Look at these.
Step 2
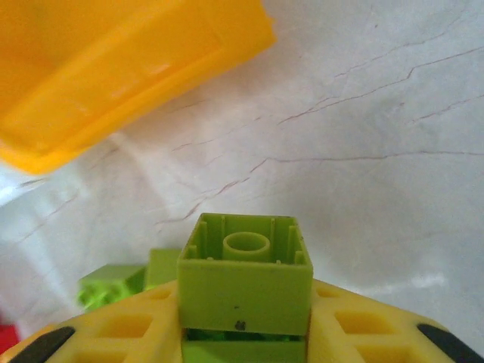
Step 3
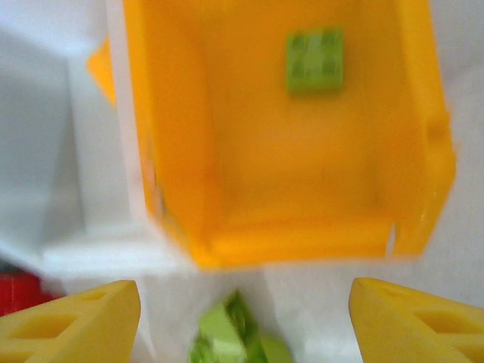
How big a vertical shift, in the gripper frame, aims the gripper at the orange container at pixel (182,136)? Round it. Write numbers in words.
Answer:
Up by one inch.
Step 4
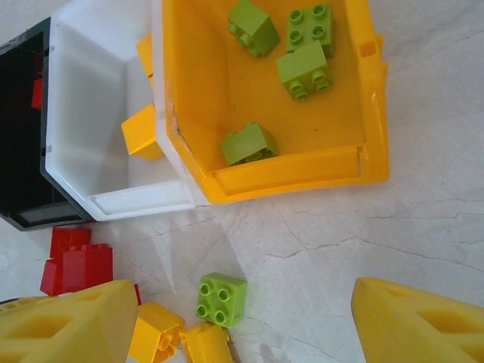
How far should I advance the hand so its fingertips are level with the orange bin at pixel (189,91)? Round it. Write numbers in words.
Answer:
Five inches.
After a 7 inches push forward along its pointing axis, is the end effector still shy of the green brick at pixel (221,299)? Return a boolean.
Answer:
False
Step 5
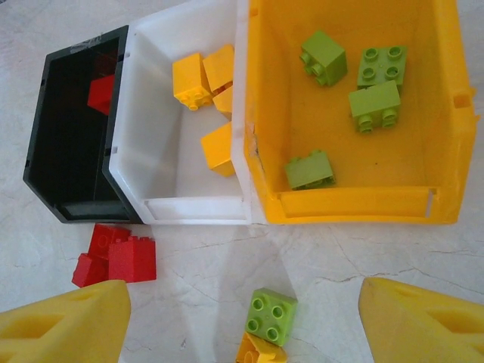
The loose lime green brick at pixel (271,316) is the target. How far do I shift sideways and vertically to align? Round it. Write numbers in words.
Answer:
Right by one inch, down by four inches.
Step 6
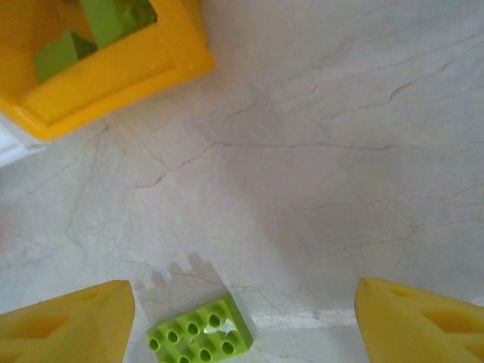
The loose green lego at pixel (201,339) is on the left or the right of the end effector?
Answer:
Left.
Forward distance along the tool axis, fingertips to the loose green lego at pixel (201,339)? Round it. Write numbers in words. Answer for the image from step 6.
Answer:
Two inches.
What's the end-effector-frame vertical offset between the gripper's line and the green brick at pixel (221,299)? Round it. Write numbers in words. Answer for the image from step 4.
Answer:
Down by four inches.
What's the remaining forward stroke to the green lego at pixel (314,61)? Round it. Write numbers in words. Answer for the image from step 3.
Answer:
Four inches.
